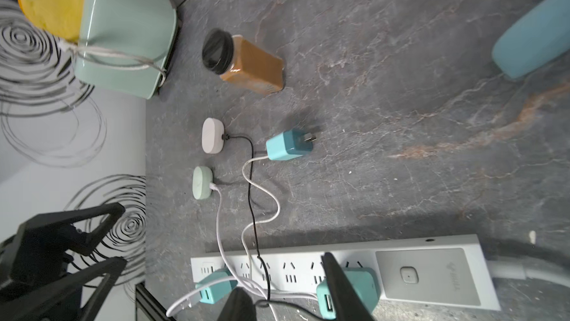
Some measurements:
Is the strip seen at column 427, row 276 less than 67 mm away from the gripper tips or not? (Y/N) N
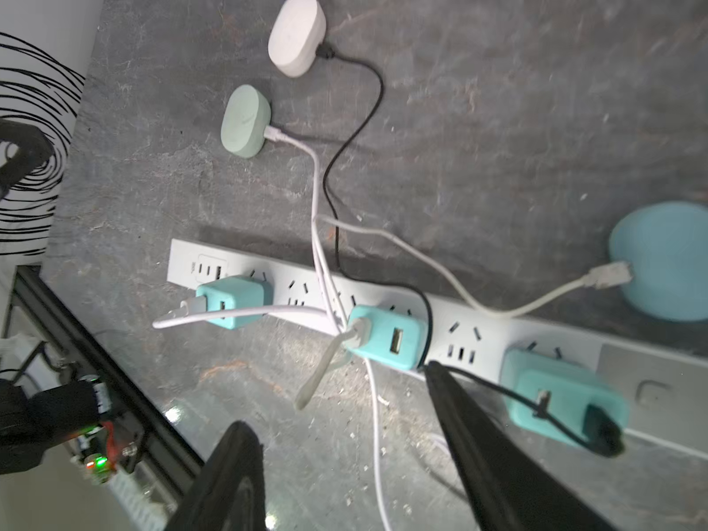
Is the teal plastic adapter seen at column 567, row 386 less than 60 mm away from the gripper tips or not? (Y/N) N
